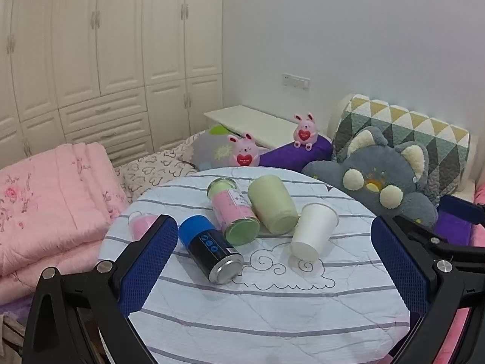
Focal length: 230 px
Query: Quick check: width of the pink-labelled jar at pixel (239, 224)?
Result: 6.4 cm
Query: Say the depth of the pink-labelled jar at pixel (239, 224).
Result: 37.1 cm
